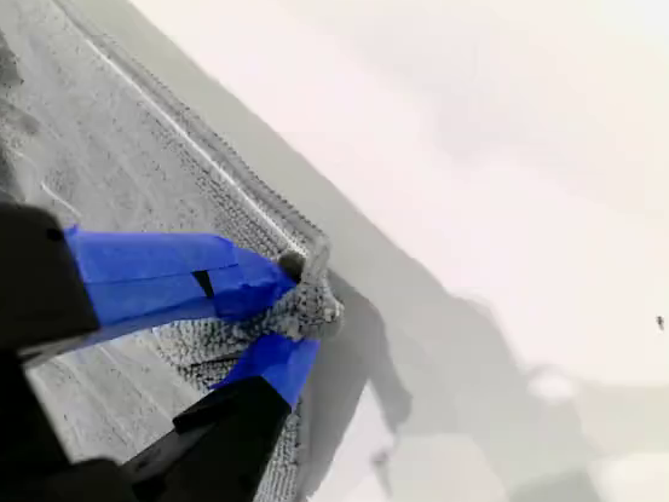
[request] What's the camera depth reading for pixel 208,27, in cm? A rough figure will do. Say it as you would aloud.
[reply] nineteen centimetres
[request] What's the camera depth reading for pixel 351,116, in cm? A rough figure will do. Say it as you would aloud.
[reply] sixteen centimetres
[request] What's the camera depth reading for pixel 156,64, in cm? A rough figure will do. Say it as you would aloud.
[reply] twenty centimetres
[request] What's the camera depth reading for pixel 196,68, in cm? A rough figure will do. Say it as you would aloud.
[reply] nineteen centimetres
